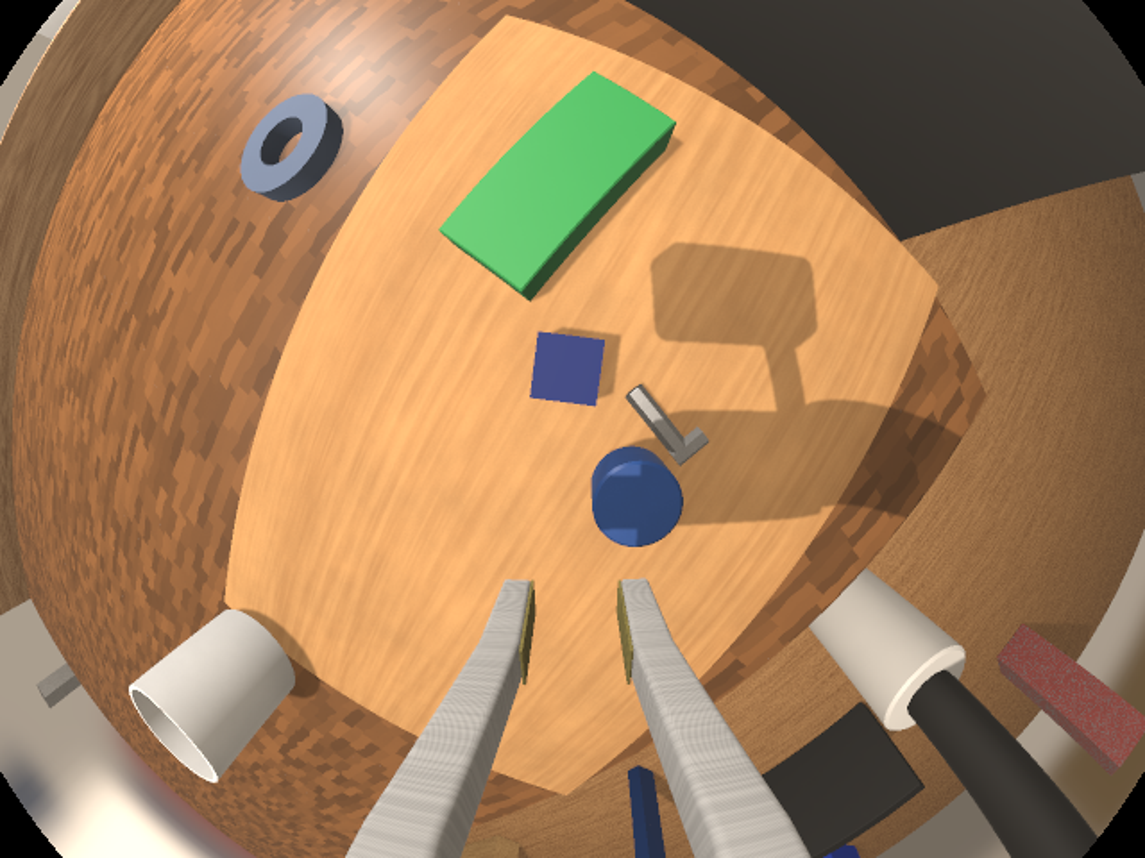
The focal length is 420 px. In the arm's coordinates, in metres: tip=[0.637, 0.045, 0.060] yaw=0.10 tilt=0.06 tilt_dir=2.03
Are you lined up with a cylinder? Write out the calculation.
Cylinder: at (636, 497)
Spot straight below the gripper: (578, 504)
Error right in the image ≈ 0.023 m
Error up in the image ≈ 0.014 m
Image right, in the arm's axes = (cos(yaw), sin(yaw)) = (cos(0.10), sin(0.10)) = (0.995, 0.100)
Image up, in the arm's axes = (-sin(yaw), cos(yaw)) = (-0.100, 0.995)
Move = error right × image right + error up × image up = 0.023 × (0.995, 0.100) + 0.014 × (-0.100, 0.995) = (0.021, 0.016) m
Goal = tip + move = (0.637, 0.045) + (0.021, 0.016) = (0.658, 0.061) m
Length of the move = √(0.021² + 0.016²) = 0.026 m
Lined up (within 0.02 m)? 0.026 ≥ 0.02, so no
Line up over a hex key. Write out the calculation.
Hex key: at (666, 426)
Spot straight below the gripper: (578, 504)
Error right in the image ≈ 0.039 m
Error up in the image ≈ 0.038 m
Image right, in the arm's axes = (cos(yaw), sin(yaw)) = (cos(0.10), sin(0.10)) = (0.995, 0.100)
Image up, in the arm's axes = (-sin(yaw), cos(yaw)) = (-0.100, 0.995)
Move = error right × image right + error up × image up = 0.039 × (0.995, 0.100) + 0.038 × (-0.100, 0.995) = (0.035, 0.042) m
Goal = tip + move = (0.637, 0.045) + (0.035, 0.042) = (0.672, 0.087) m
Length of the move = √(0.035² + 0.042²) = 0.055 m
Lined up already (within 0.02 m)? 0.055 ≥ 0.02, so no
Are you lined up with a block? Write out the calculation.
Block: at (568, 369)
Spot straight below the gripper: (578, 504)
Error right in the image ≈ -0.004 m
Error up in the image ≈ 0.064 m
Image right, in the arm's axes = (cos(yaw), sin(yaw)) = (cos(0.10), sin(0.10)) = (0.995, 0.100)
Image up, in the arm's axes = (-sin(yaw), cos(yaw)) = (-0.100, 0.995)
Move = error right × image right + error up × image up = -0.004 × (0.995, 0.100) + 0.064 × (-0.100, 0.995) = (-0.010, 0.063) m
Goal = tip + move = (0.637, 0.045) + (-0.010, 0.063) = (0.627, 0.108) m
Length of the move = √((-0.010)² + 0.063²) = 0.064 m
Lined up (within 0.02 m)? 0.064 ≥ 0.02, so no
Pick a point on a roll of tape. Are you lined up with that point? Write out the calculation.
Roll of tape: at (305, 158)
Spot straight below the gripper: (578, 504)
Error right in the image ≈ -0.141 m
Error up in the image ≈ 0.183 m
Image right, in the arm's axes = (cos(yaw), sin(yaw)) = (cos(0.10), sin(0.10)) = (0.995, 0.100)
Image up, in the arm's axes = (-sin(yaw), cos(yaw)) = (-0.100, 0.995)
Move = error right × image right + error up × image up = -0.141 × (0.995, 0.100) + 0.183 × (-0.100, 0.995) = (-0.159, 0.168) m
Goal = tip + move = (0.637, 0.045) + (-0.159, 0.168) = (0.478, 0.213) m
Length of the move = √((-0.159)² + 0.168²) = 0.231 m
Lined up (within 0.02 m)? 0.231 ≥ 0.02, so no
